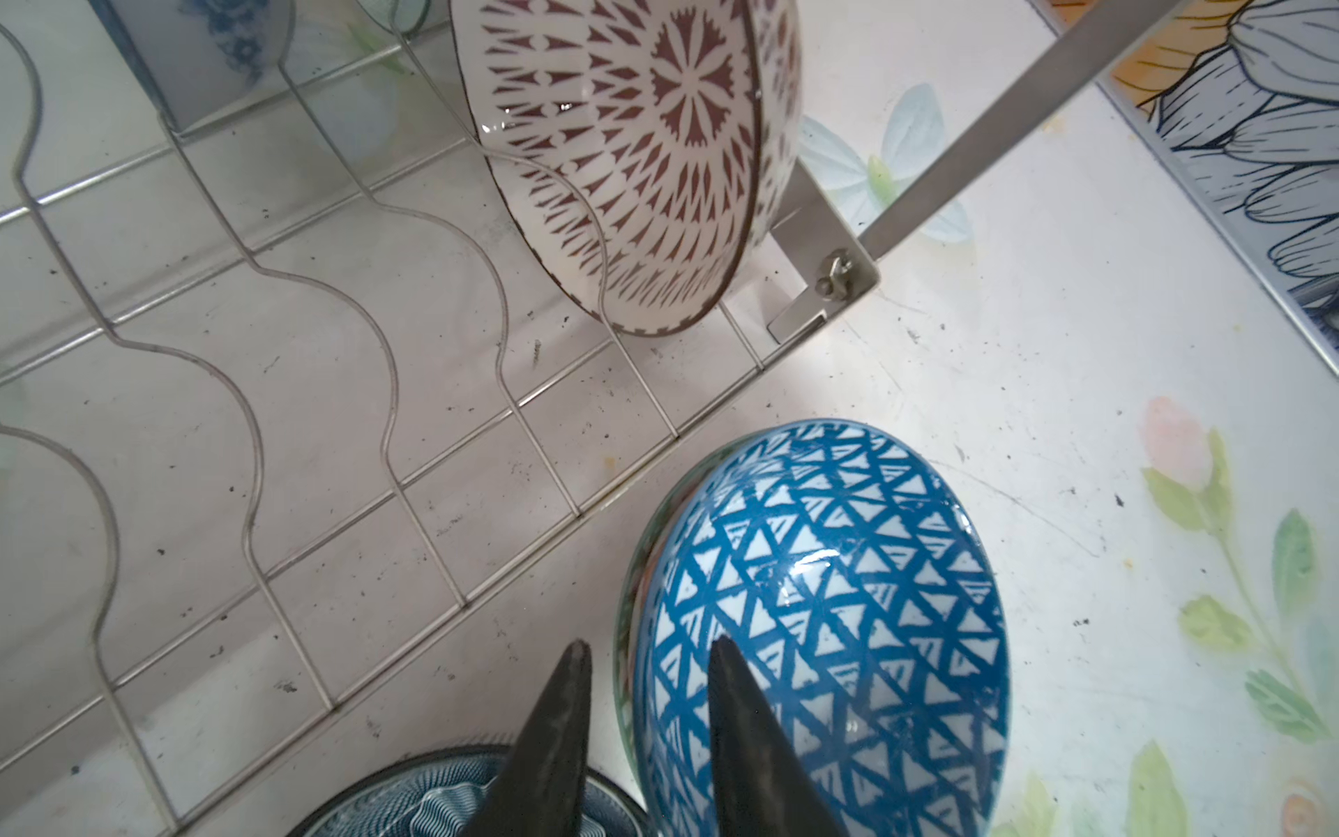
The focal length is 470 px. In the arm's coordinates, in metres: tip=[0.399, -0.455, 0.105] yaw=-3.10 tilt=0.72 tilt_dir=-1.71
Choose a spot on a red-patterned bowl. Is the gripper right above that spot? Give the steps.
Red-patterned bowl: at (637, 159)
Going straight down, the gripper lands at: (644, 667)
Gap right in the picture: about 0.002 m
Gap up in the picture: about 0.142 m
Picture right, in the arm's axes = (cos(yaw), sin(yaw)) = (cos(-3.10), sin(-3.10)) = (-0.999, -0.042)
Picture up, in the arm's axes = (-sin(yaw), cos(yaw)) = (0.042, -0.999)
Move = gap right * picture right + gap up * picture up = 0.002 * (-0.999, -0.042) + 0.142 * (0.042, -0.999) = (0.004, -0.142) m
Goal = tip + move = (0.399, -0.455) + (0.004, -0.142) = (0.403, -0.597) m
Distance to move = sqrt(0.004^2 + (-0.142)^2) = 0.142 m
Lined up (within 0.02 m)? 0.142 >= 0.02, so no
